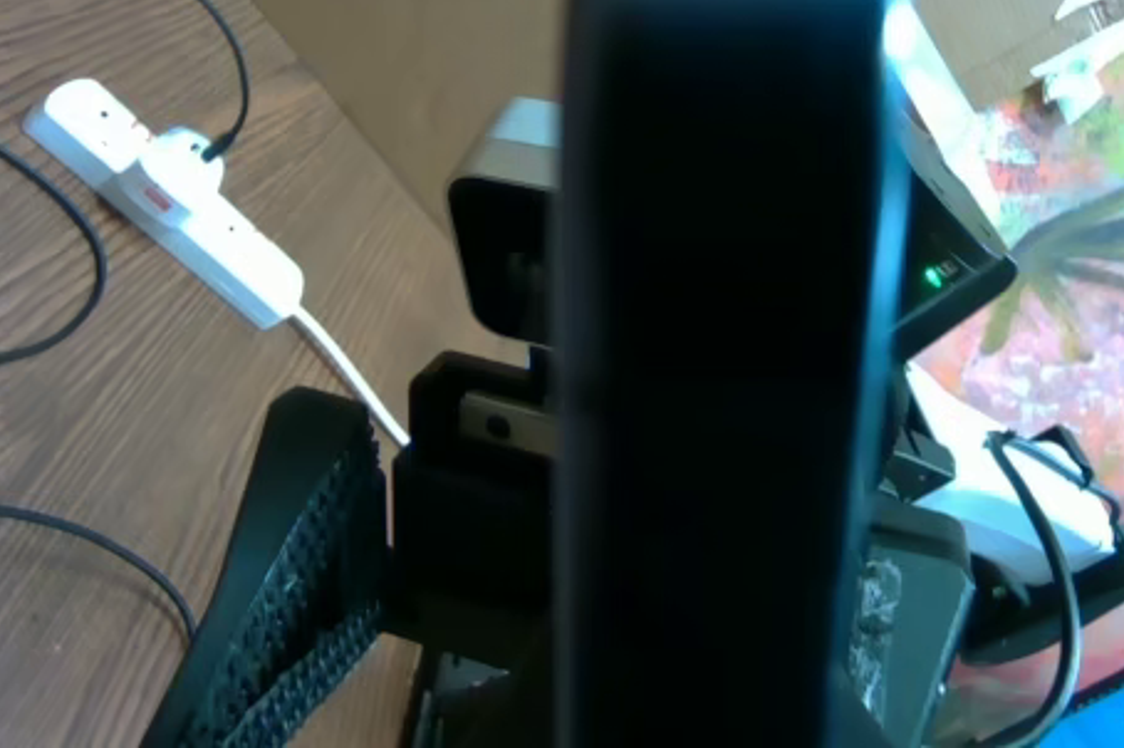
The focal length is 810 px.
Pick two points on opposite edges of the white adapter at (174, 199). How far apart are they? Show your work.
True span ≈ 6.2 cm
Edge pixels: (148, 232), (205, 163)
Apparent span = √((205 − 148)² + (232 − 163)²) = 89 px
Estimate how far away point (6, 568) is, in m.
0.378
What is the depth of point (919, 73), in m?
0.882
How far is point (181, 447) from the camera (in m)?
0.497
